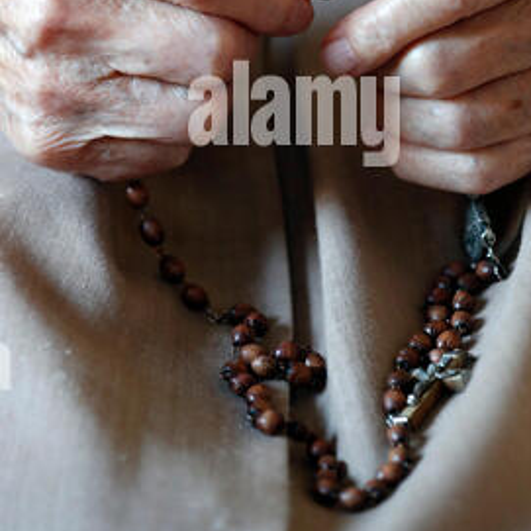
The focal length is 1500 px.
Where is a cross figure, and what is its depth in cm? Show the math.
Position in the image: (435, 386)
Opposite edges: (398, 422), (467, 353)
Span in pixels = √((467 - 398)² + (422 - 353)²) = 98 px
Actual span ≈ 3.2 cm
Depth = focal length · actual span / span in pixels = 1500 · 3.2 / 98 = 49.0 cm
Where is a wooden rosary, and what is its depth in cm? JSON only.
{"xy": [308, 369], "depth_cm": 50.7}
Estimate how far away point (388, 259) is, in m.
0.534
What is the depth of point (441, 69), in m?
0.504
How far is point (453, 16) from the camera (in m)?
0.495
